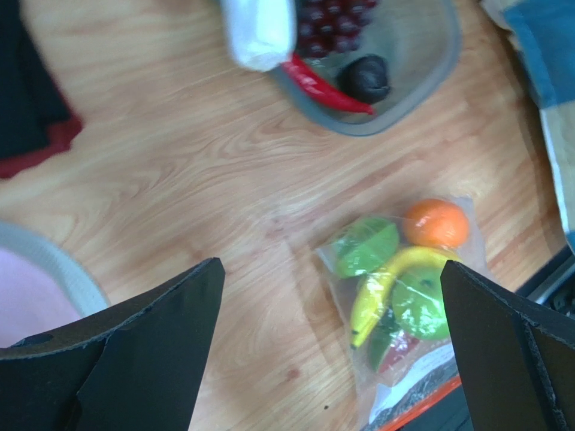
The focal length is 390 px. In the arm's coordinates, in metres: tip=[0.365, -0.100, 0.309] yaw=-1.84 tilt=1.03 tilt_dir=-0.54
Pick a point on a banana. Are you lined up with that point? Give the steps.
Banana: at (415, 256)
Where the gripper would land, going straight down: (223, 259)
Error right in the picture ~ 0.190 m
Error up in the picture ~ 0.007 m
Picture right, in the arm's axes = (cos(yaw), sin(yaw)) = (cos(-1.84), sin(-1.84)) = (-0.266, -0.964)
Picture up, in the arm's axes = (-sin(yaw), cos(yaw)) = (0.964, -0.266)
Move = error right * picture right + error up * picture up = 0.190 * (-0.266, -0.964) + 0.007 * (0.964, -0.266) = (-0.044, -0.185) m
New position = tip + move = (0.365, -0.100) + (-0.044, -0.185) = (0.321, -0.285) m
Length of the move = sqrt((-0.044)**2 + (-0.185)**2) = 0.190 m
Lined up (within 0.02 m)? 0.190 >= 0.02, so no
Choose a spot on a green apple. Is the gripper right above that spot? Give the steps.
Green apple: at (417, 294)
Where the gripper would land, going straight down: (223, 259)
Error right in the picture ~ 0.184 m
Error up in the picture ~ -0.032 m
Picture right, in the arm's axes = (cos(yaw), sin(yaw)) = (cos(-1.84), sin(-1.84)) = (-0.266, -0.964)
Picture up, in the arm's axes = (-sin(yaw), cos(yaw)) = (0.964, -0.266)
Move = error right * picture right + error up * picture up = 0.184 * (-0.266, -0.964) + (-0.032) * (0.964, -0.266) = (-0.080, -0.169) m
New position = tip + move = (0.365, -0.100) + (-0.080, -0.169) = (0.285, -0.269) m
Length of the move = sqrt((-0.080)**2 + (-0.169)**2) = 0.187 m
Lined up (within 0.02 m)? 0.187 >= 0.02, so no
